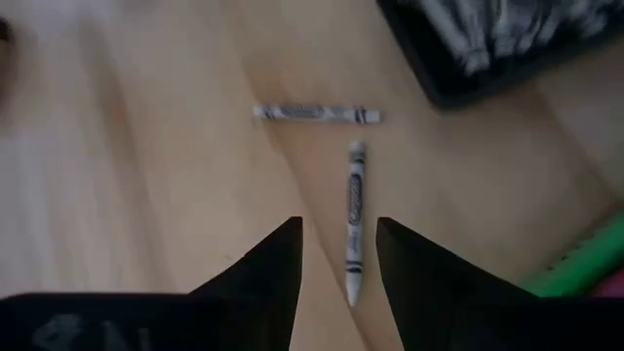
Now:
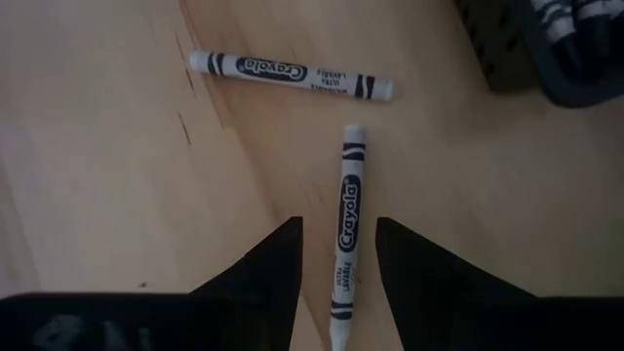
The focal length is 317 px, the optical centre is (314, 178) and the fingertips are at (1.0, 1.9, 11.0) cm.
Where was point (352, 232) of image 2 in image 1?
[357, 211]
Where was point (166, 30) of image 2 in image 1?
[239, 94]
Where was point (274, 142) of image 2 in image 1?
[308, 158]
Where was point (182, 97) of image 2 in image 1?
[250, 137]
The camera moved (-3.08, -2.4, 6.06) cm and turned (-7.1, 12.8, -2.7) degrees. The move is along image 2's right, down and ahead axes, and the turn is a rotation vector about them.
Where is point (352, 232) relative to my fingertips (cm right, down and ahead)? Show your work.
Match in image 1: (357, 211)
Lens distortion: small
With the camera's turn undone = (357, 211) rotated by (7.1, -12.8, 2.7) degrees = (285, 172)
Shift in x = 285 − 352 = -67 px
Pixels from centre = 285 − 314 = -29 px
Depth = (focal length × move right − pixels from centre × move ahead) / shift = (317 × (-3.08) − (-29) × 6.06) / (-67) = (-976.36 − (-175.74)) / (-67) = -800.62 / (-67) = 11.9 cm
Right of the camera = (x − centre x) × depth / focal length = (352 − 314) × 11.9 / 317 = 1.4 cm
Down from the camera = (y − centre y) × depth / focal length = (232 − 178) × 11.9 / 317 = 2.0 cm
Offset = (right, down, depth) − fingertips = (1.4, 2.0, 11.9) − (1.0, 1.9, 11.0) = (0.4, 0.1, 0.9) cm
Is that point where the fingertips would close? maybe
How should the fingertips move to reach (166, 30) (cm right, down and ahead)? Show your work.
Match in image 1: (239, 94)
Lens distortion: small
With the camera's turn undone = (239, 94) rotated by (7.1, -12.8, 2.7) degrees = (159, 35)
Shift in x = 159 − 166 = -7 px, too small to triangulate
Depth by eye ≈ 13.7 cm
Right of the camera = (x − centre x) × depth / focal length = (166 − 314) × 13.7 / 317 = -6.4 cm
Down from the camera = (y − centre y) × depth / focal length = (30 − 178) × 13.7 / 317 = -6.4 cm
Offset = (right, down, depth) − fingertips = (-6.4, -6.4, 13.7) − (1.0, 1.9, 11.0) = (-7.4, -8.3, 2.7) cm
Is that point where the fingertips would close? no
